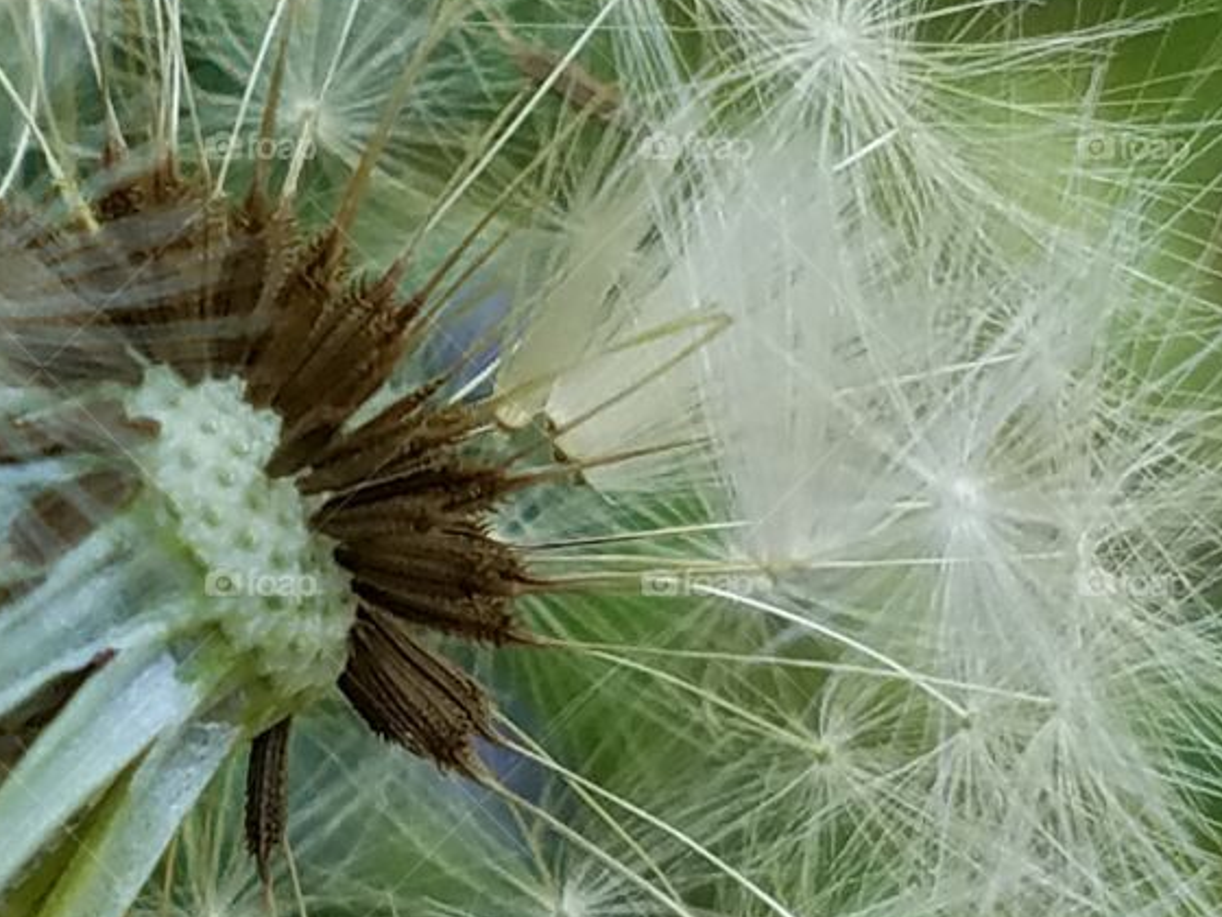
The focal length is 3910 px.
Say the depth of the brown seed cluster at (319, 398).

~8.2 centimetres

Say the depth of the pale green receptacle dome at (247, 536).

~8.0 centimetres

